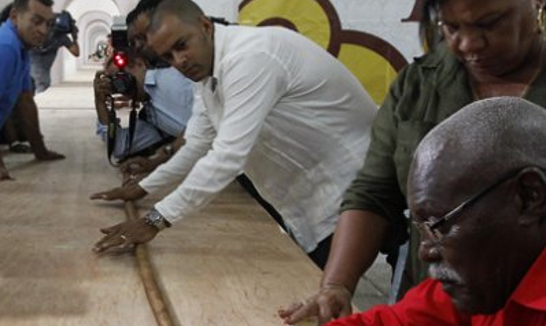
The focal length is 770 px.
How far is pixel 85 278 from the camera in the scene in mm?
1887

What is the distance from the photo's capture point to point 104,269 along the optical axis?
199 cm

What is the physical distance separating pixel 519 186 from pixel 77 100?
7.80m

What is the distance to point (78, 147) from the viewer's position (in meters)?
4.32

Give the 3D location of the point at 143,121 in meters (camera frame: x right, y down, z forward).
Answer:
(-0.65, -0.21, 3.82)

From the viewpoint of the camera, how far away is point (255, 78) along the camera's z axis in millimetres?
2450

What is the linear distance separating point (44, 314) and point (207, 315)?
0.36m

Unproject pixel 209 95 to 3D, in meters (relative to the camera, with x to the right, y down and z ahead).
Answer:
(-0.22, -0.23, 2.67)

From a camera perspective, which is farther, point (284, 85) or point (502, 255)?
point (284, 85)

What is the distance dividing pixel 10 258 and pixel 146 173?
4.47ft

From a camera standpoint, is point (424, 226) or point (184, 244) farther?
point (184, 244)

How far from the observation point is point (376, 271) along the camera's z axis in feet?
16.6

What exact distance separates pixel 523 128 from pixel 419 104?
2.76 ft

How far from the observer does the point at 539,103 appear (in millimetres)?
1620

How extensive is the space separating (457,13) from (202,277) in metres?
0.87

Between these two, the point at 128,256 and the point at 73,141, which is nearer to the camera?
the point at 128,256

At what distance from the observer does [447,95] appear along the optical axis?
69.7 inches

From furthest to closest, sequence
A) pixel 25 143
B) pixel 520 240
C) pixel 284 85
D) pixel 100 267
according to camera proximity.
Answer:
pixel 25 143 > pixel 284 85 > pixel 100 267 > pixel 520 240

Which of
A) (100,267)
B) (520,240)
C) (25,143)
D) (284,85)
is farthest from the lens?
(25,143)

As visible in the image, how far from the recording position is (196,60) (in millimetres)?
2550

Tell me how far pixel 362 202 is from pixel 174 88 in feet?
6.71

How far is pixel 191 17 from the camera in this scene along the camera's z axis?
8.41 feet

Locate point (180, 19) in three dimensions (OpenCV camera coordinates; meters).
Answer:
(-0.30, -0.46, 2.53)
